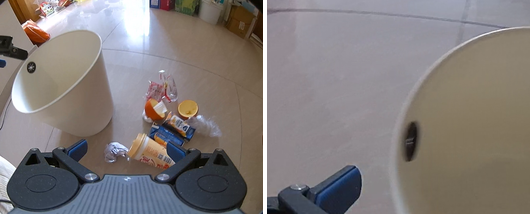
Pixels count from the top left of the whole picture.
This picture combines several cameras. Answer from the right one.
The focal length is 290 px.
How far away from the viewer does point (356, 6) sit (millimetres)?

roughly 653 millimetres

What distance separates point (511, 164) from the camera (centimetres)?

roughly 40.2 centimetres

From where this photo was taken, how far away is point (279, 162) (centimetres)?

roughly 51.1 centimetres

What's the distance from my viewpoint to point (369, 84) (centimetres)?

roughly 54.6 centimetres

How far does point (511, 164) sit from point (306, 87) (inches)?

roughly 16.2 inches

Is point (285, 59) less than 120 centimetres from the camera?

yes

